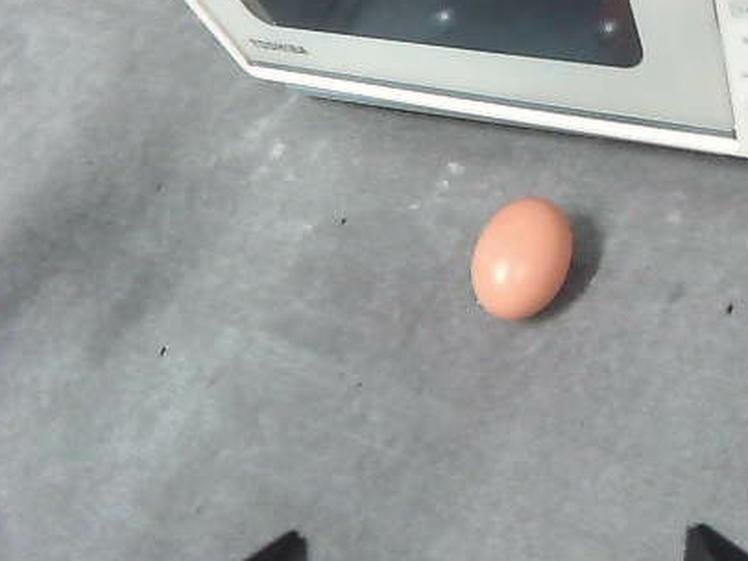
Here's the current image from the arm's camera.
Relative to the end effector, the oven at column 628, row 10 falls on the right.
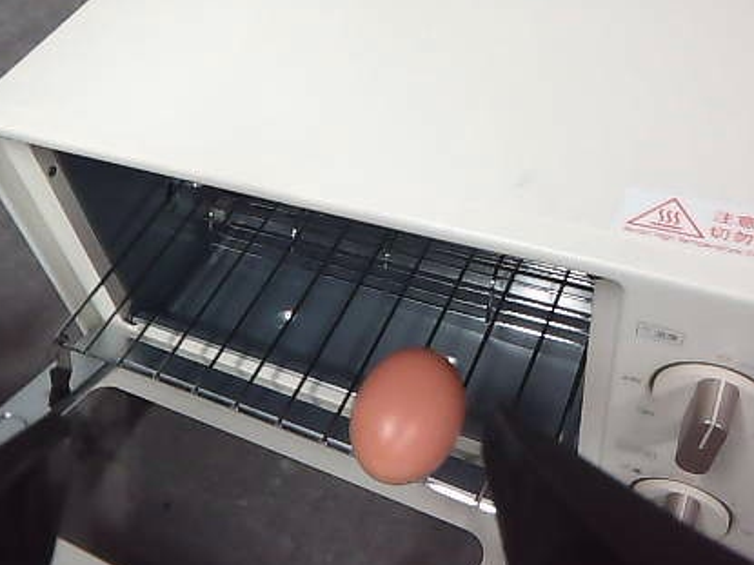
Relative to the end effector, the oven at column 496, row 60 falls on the right.
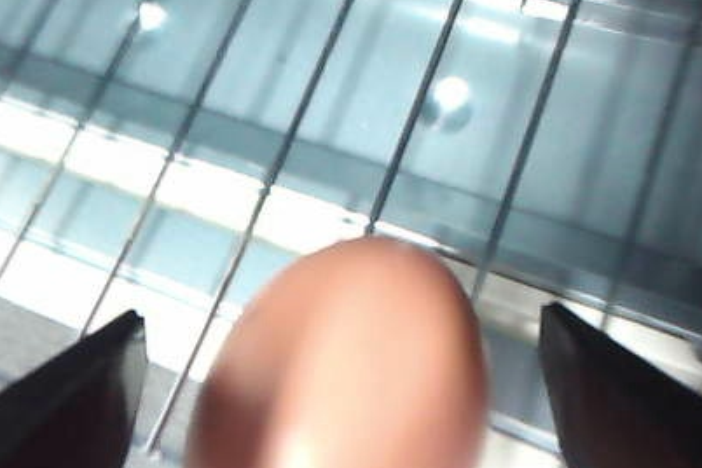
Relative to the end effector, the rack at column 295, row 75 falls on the left.
